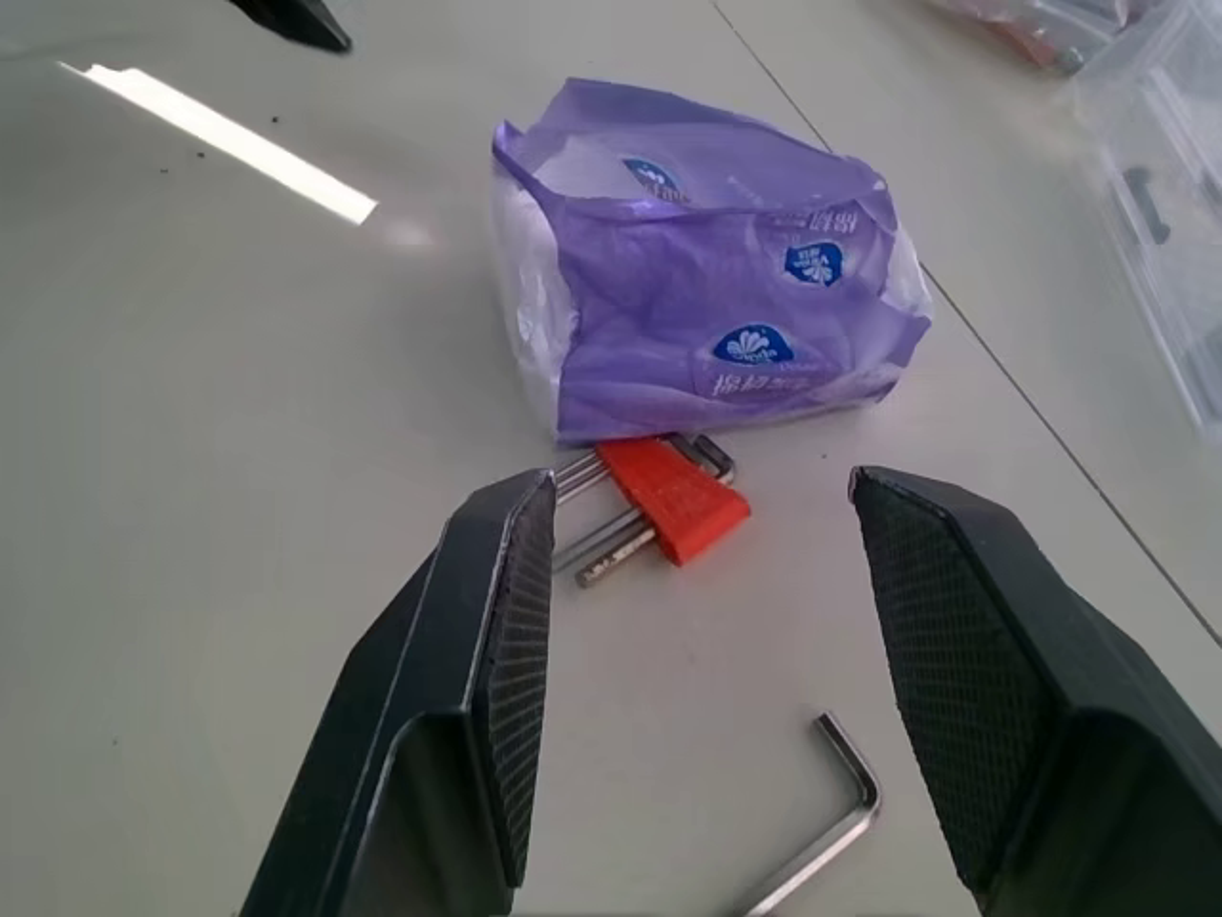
6 cm wide hole, the purple bag at (711, 272) pass or not
(A) Yes
(B) No
=> B
Distance of the purple bag at (711, 272) from the lens?
(A) 23.1 cm
(B) 2.6 cm
(C) 5.4 cm
(D) 11.1 cm
=> A
